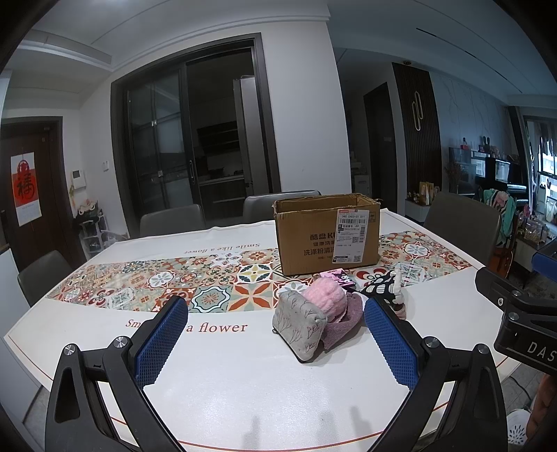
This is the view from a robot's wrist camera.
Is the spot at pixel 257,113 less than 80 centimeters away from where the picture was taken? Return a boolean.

False

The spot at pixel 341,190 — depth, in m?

1.67 meters

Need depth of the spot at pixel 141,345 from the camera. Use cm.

7 centimeters

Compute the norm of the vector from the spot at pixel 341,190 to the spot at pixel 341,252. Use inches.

53 inches

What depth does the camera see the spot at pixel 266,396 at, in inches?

8 inches

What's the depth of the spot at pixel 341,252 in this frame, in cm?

46 centimeters

